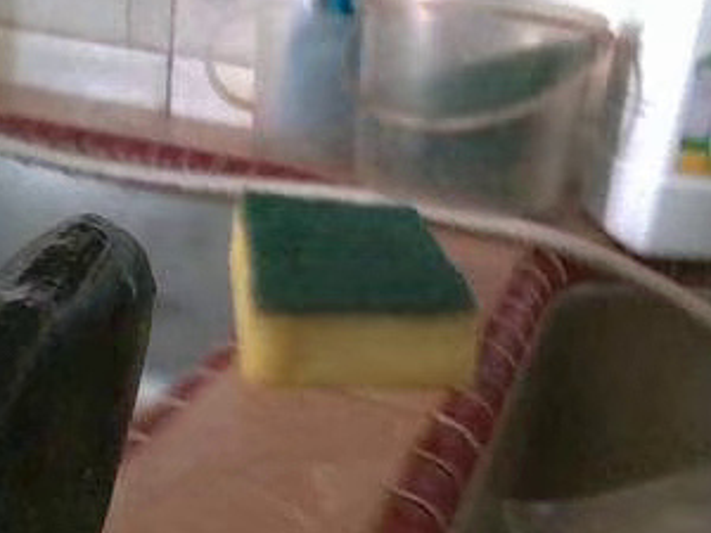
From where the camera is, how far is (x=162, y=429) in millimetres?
247

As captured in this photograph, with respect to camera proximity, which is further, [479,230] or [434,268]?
[479,230]

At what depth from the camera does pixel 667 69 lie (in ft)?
1.261

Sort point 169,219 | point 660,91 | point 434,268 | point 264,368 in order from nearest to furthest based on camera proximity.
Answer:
point 264,368 → point 434,268 → point 660,91 → point 169,219

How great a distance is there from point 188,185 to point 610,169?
0.657ft

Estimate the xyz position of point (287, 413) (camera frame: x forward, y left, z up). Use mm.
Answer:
(261, 18, -39)

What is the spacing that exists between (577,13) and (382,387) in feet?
0.668

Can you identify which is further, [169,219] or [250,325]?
[169,219]

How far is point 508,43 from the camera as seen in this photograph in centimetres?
38.6

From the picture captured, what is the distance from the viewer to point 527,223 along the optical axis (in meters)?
0.405

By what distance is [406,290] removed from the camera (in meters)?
0.286

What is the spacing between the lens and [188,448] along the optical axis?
0.240m

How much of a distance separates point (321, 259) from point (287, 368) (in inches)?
1.69

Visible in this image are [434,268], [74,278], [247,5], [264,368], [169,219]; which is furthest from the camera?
[247,5]

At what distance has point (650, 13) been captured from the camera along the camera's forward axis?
15.40 inches

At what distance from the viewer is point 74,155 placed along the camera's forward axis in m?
0.494

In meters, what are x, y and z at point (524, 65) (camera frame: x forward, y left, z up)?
(0.390, -0.070, 0.084)

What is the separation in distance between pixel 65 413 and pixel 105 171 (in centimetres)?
42.3

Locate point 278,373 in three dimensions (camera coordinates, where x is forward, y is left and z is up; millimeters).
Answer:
(275, 22, -30)

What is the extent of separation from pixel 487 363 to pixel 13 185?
0.317 m

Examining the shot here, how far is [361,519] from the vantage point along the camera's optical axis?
0.219 m

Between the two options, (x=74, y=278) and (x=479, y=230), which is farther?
(x=479, y=230)

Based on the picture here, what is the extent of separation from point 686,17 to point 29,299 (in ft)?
1.151
